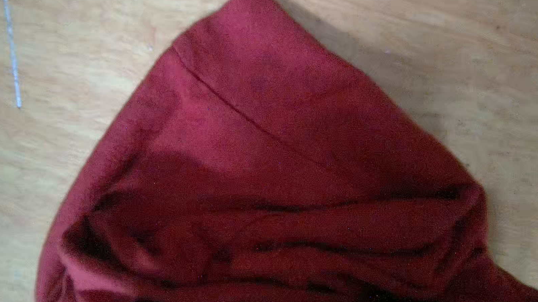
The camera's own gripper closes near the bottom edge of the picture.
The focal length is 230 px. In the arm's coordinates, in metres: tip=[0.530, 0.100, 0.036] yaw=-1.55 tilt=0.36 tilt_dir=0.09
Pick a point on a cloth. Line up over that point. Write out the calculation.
Cloth: pixel (262, 192)
Where the gripper would land: (262, 263)
Gap right in the image ≈ 0.001 m
Gap up in the image ≈ 0.038 m
Image right, in the arm's axes = (cos(yaw), sin(yaw)) = (cos(-1.55), sin(-1.55)) = (0.021, -1.000)
Image up, in the arm's axes = (-sin(yaw), cos(yaw)) = (1.000, 0.021)
Move = gap right × image right + gap up × image up = 0.001 × (0.021, -1.000) + 0.038 × (1.000, 0.021) = (0.038, 0.000) m
Goal = tip + move = (0.530, 0.100) + (0.038, 0.000) = (0.568, 0.100) m
Length of the move = √(0.038² + 0.000²) = 0.038 m
Lined up before moving (within 0.02 m)? 0.038 ≥ 0.02, so no
